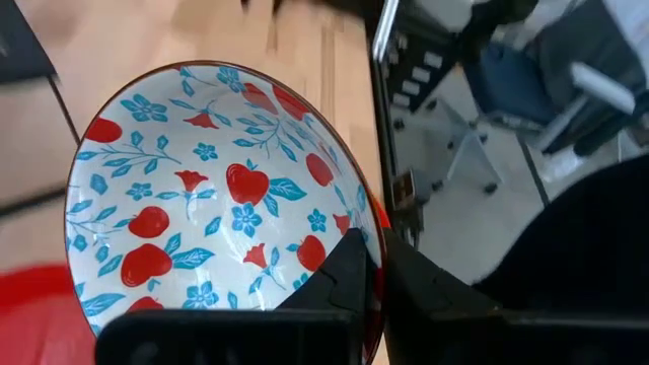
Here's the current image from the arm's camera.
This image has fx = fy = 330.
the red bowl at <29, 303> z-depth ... 25.7 centimetres
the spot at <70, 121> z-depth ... 35.0 centimetres
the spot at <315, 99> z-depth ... 51.6 centimetres
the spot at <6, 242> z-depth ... 27.5 centimetres
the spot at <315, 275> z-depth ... 7.1 centimetres
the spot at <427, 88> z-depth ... 83.6 centimetres
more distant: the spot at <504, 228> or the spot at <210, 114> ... The spot at <504, 228>
